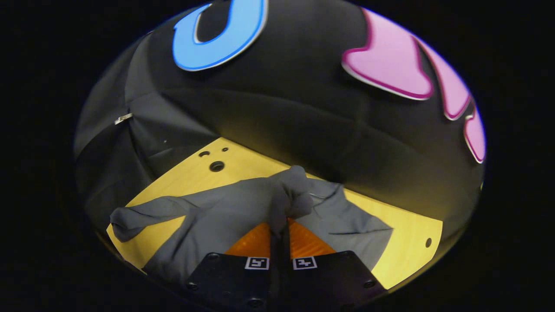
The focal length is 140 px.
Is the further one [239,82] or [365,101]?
[239,82]

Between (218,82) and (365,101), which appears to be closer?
(365,101)

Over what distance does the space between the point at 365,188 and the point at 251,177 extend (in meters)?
0.33

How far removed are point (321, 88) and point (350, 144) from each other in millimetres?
125

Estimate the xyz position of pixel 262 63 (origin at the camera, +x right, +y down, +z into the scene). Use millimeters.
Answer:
(-26, -174, 173)

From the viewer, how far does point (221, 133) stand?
0.49 metres

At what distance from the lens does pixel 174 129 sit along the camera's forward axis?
512mm

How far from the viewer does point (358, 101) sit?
157mm

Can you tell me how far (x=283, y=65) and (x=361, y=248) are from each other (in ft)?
1.38

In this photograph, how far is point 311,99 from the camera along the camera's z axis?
0.644ft

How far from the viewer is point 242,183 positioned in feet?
1.11

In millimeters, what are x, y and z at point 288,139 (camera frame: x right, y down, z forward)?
(23, -51, 316)

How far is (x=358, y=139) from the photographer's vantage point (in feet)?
0.70

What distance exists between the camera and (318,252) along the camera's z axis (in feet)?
0.24

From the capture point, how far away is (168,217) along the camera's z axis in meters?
0.24

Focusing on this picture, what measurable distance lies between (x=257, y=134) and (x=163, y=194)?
0.36m

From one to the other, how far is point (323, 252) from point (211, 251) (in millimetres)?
241

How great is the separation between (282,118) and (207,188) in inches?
11.52

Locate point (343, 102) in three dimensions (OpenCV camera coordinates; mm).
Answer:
(96, -94, 174)

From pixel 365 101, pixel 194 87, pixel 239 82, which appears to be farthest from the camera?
pixel 194 87

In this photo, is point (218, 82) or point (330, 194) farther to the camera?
point (330, 194)

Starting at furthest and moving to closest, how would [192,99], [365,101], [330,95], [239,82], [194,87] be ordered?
[192,99], [194,87], [239,82], [330,95], [365,101]

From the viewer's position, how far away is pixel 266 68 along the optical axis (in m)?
0.18
